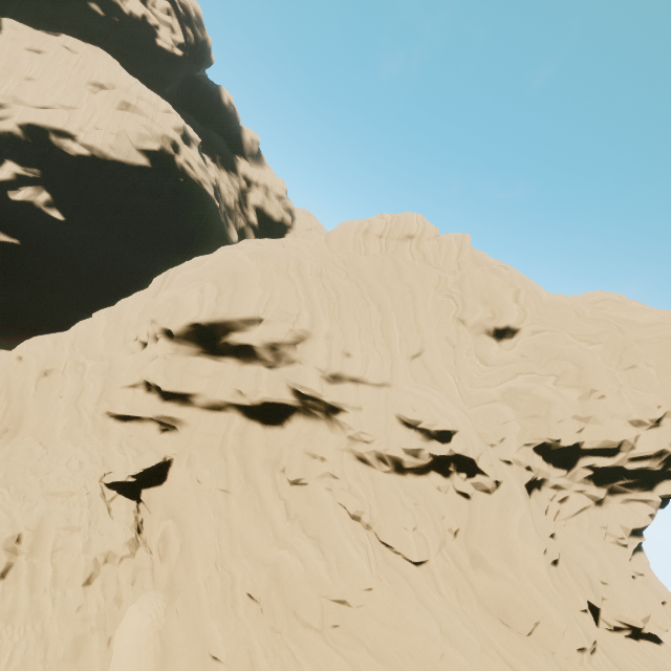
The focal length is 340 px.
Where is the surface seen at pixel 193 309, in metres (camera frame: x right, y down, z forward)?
(-9.10, -1.65, 21.50)

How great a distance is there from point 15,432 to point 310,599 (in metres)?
22.1

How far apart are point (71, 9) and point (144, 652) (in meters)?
79.8

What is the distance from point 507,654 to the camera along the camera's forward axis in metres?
15.1

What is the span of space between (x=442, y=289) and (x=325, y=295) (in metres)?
11.5

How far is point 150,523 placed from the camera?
19016 millimetres

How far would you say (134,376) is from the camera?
933 inches

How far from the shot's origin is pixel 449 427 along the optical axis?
1966 centimetres

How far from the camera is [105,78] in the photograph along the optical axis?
48.3 meters

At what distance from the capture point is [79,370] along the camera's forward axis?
25781 millimetres

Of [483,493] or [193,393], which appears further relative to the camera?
[193,393]

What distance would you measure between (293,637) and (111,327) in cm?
2715

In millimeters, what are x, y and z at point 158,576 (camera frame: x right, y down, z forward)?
(-8705, 11856, 16531)

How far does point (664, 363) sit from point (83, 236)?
6564 cm

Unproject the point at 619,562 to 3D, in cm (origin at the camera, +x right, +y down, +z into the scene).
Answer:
(1627, 1302, 1925)

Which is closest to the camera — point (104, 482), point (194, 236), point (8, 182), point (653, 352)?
point (104, 482)

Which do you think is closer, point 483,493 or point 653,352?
point 483,493

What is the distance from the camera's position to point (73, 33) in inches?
2072

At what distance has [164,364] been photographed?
883 inches

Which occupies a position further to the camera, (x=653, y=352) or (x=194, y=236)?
(x=194, y=236)

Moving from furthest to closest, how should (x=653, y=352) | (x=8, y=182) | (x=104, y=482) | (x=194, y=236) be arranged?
(x=194, y=236)
(x=8, y=182)
(x=653, y=352)
(x=104, y=482)

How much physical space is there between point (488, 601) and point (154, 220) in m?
63.8

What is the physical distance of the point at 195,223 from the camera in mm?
61062
